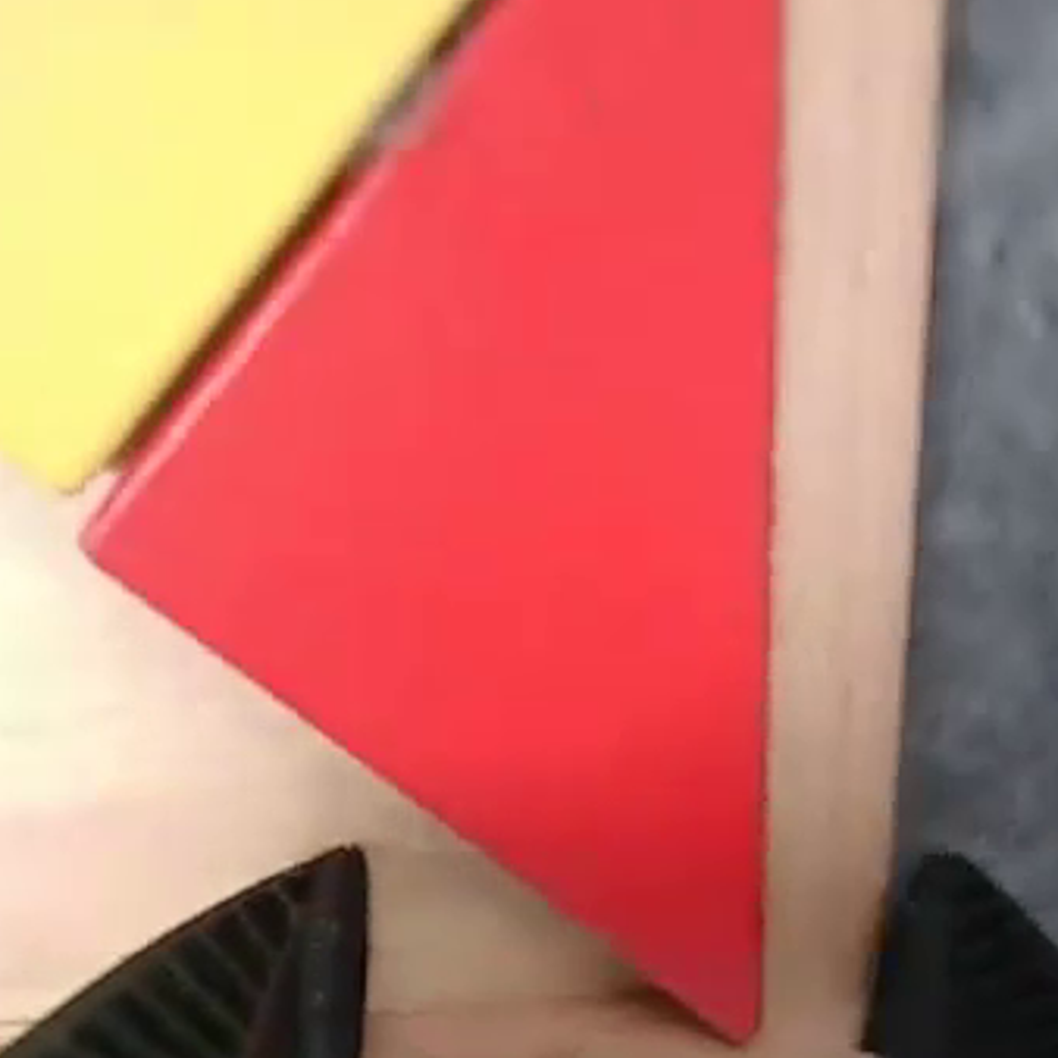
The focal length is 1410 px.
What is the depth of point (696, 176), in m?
0.09
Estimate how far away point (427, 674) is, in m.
0.11
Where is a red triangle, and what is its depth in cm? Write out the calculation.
Position in the image: (452, 496)
Edges: (147, 455), (769, 468)
Apparent size = √((769 − 147)² + (468 − 455)²) = 622 px
True size ≈ 4.4 cm
Depth = focal length × true size ÷ apparent size = 1410 × 4.4 ÷ 622 = 10.0 cm
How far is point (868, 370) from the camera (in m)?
0.10
